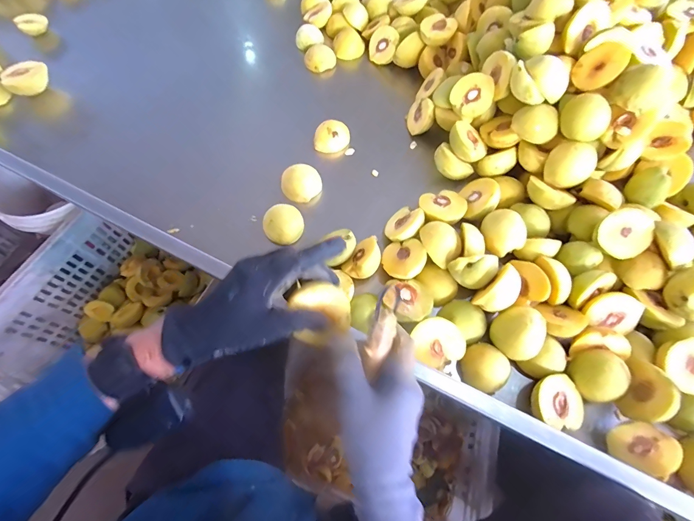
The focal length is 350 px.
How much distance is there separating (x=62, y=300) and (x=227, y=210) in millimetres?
638

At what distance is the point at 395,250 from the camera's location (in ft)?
1.646

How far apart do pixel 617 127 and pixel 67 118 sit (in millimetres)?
989

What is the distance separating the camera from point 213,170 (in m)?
1.258

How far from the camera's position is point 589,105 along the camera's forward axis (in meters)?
0.466

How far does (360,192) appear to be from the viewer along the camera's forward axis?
2.126 ft

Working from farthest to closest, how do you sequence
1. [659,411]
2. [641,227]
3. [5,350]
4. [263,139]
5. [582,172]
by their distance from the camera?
[263,139], [5,350], [582,172], [641,227], [659,411]

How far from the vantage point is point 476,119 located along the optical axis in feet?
1.866

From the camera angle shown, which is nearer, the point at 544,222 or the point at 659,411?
the point at 659,411

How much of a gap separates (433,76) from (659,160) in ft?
1.235

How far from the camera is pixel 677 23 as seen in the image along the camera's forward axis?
0.549 m

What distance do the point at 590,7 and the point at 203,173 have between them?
113.0cm

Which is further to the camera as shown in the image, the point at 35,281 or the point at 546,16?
the point at 35,281

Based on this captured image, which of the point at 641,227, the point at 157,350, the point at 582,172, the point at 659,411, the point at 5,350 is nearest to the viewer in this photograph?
the point at 157,350

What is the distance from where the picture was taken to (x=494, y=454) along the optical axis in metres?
0.515

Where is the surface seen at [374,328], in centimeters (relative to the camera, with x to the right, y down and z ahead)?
(2.3, 5.8, 30.2)

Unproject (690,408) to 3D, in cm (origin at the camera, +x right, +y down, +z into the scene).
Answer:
(40.1, 17.2, 41.0)

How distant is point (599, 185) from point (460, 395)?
35.3cm

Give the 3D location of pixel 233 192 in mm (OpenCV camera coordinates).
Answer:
(-426, -256, 1319)

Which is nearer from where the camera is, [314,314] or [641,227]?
[314,314]

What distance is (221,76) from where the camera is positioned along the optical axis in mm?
1108

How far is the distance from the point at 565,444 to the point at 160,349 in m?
0.421

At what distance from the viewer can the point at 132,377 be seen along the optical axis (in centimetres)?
29.9
